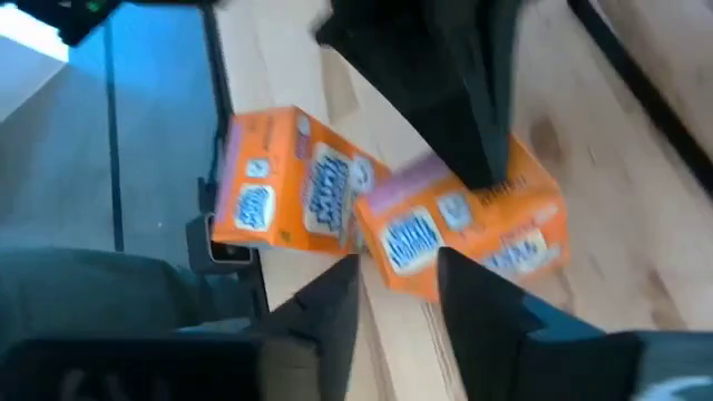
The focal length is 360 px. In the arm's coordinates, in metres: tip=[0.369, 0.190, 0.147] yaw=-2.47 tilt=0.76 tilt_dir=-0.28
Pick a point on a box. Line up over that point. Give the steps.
Box: at (468, 240)
Going straight down, the gripper lands at: (419, 265)
Gap right in the image ≈ 0.016 m
Gap up in the image ≈ 0.008 m
Image right, in the arm's axes = (cos(yaw), sin(yaw)) = (cos(-2.47), sin(-2.47)) = (-0.783, -0.622)
Image up, in the arm's axes = (-sin(yaw), cos(yaw)) = (0.622, -0.783)
Move = gap right * image right + gap up * image up = 0.016 * (-0.783, -0.622) + 0.008 * (0.622, -0.783) = (-0.008, -0.016) m
New position = tip + move = (0.369, 0.190) + (-0.008, -0.016) = (0.361, 0.174) m
Distance to move = sqrt((-0.008)^2 + (-0.016)^2) = 0.018 m
Already lined up (within 0.02 m)? 0.018 < 0.02, so yes
